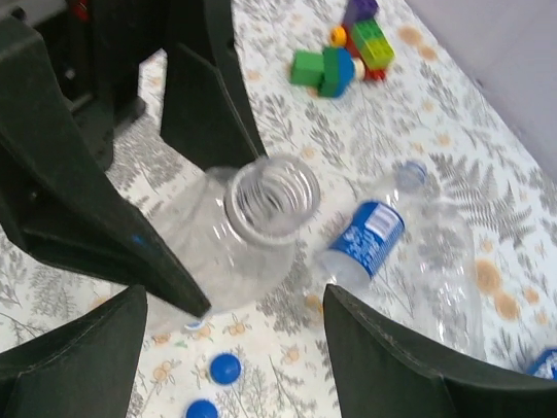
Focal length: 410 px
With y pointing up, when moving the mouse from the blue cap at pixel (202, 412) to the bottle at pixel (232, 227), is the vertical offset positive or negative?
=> positive
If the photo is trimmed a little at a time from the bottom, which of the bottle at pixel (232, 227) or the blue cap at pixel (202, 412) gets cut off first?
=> the blue cap
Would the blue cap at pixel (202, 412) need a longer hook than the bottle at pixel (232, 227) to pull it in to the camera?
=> yes
